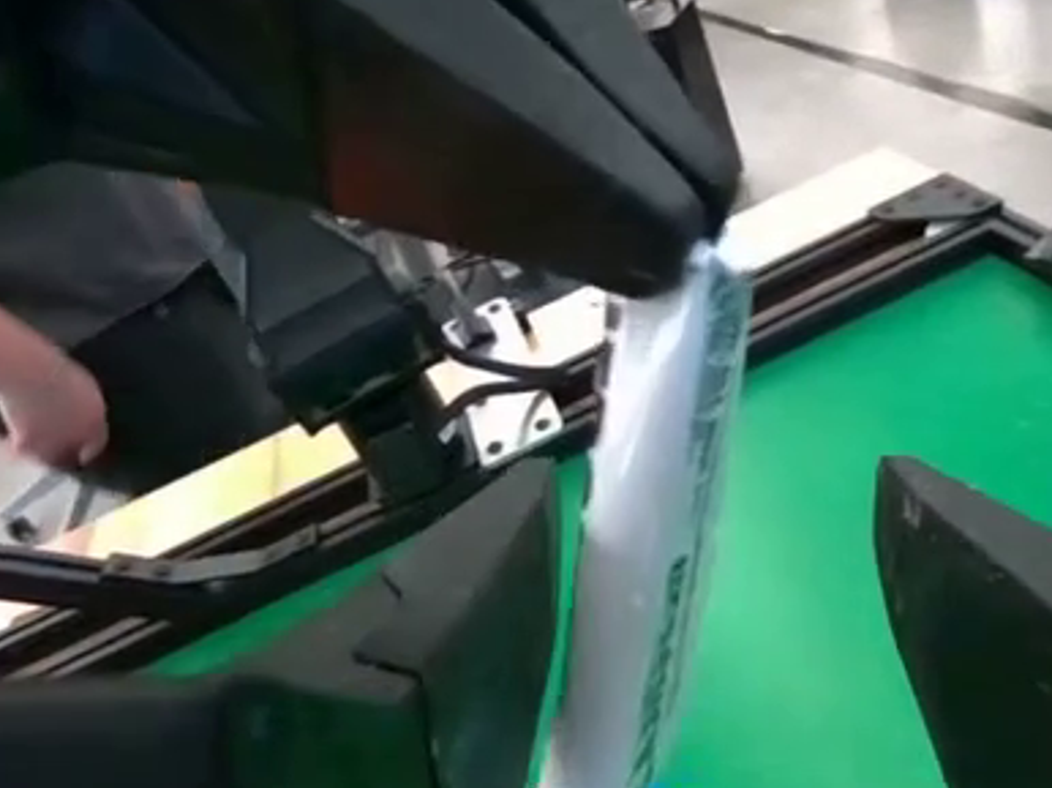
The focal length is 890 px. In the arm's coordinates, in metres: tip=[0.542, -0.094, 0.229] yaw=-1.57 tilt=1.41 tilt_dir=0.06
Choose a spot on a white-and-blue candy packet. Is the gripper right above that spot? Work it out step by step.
White-and-blue candy packet: pixel (660, 522)
Going straight down, the gripper lands at: (720, 501)
Error right in the picture ≈ -0.003 m
Error up in the picture ≈ -0.017 m
Picture right, in the arm's axes = (cos(yaw), sin(yaw)) = (cos(-1.57), sin(-1.57)) = (0.001, -1.000)
Picture up, in the arm's axes = (-sin(yaw), cos(yaw)) = (1.000, 0.001)
Move = error right · picture right + error up · picture up = -0.003 · (0.001, -1.000) + (-0.017) · (1.000, 0.001) = (-0.017, 0.003) m
New position = tip + move = (0.542, -0.094) + (-0.017, 0.003) = (0.525, -0.091) m
Distance to move = √((-0.017)² + 0.003²) = 0.017 m
Lined up (within 0.02 m)? 0.017 < 0.02, so yes
